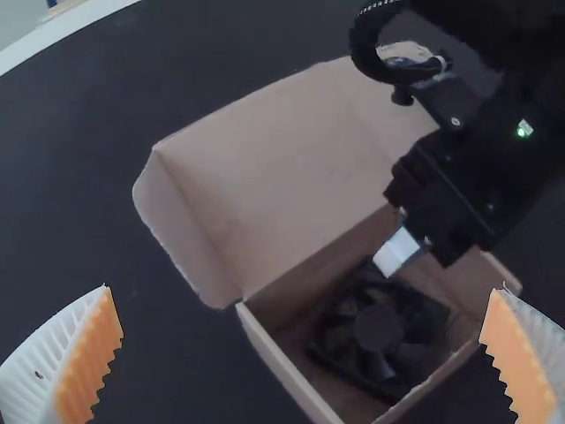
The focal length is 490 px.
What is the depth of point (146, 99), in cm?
62.6
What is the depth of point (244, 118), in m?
0.359
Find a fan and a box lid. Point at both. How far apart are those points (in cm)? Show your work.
Fan: pixel (380, 335), depth ≈ 35.8 cm
Box lid: pixel (244, 193), depth ≈ 35.2 cm
Offset across the image ≈ 14.6 cm
Depth offset = 35.8 - 35.2 = 0.6 cm
Straight-line distance = √(offset across the image² + depth offset²) = √(14.6² + 0.6²) = 14.6 cm
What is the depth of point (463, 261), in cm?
37.8
